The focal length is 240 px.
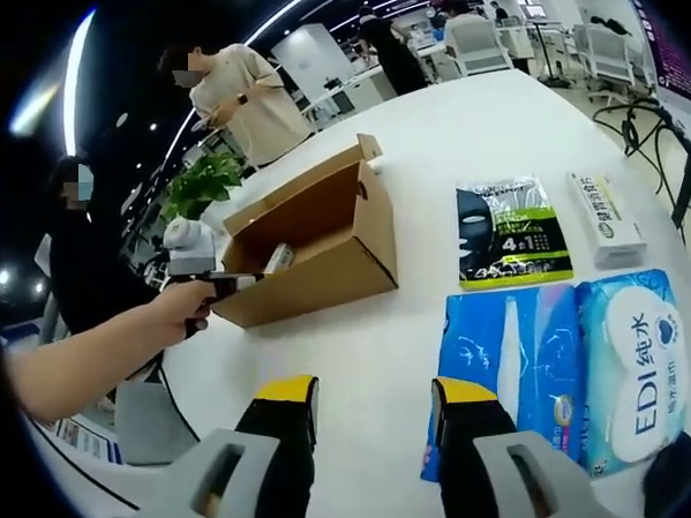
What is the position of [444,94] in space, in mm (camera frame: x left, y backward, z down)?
(-297, -592, -531)

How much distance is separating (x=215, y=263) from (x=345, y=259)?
0.590ft

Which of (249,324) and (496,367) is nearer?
(496,367)

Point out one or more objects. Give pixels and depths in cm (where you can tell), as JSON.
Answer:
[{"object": "tube", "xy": [279, 260], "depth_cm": 39.7}, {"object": "black mask pack", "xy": [512, 234], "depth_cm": 20.9}, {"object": "slim carton", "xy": [607, 218]}]

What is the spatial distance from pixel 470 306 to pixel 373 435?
0.142m

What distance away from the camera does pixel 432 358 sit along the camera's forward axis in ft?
0.629

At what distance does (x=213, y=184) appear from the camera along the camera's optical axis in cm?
76.2

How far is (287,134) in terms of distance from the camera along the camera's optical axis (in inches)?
43.13

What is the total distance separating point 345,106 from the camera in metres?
4.401

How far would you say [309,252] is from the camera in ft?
1.328

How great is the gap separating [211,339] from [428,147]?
1.960 feet

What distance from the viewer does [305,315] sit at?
32.3 centimetres

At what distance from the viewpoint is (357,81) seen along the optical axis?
2452 millimetres

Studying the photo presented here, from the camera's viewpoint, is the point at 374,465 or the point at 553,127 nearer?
the point at 374,465

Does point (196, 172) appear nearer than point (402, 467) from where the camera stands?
No

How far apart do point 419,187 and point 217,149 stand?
6.433 m

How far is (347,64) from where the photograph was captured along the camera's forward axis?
4.200 meters

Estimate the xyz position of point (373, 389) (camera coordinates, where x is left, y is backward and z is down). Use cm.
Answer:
(-2.4, -20.4, 12.3)
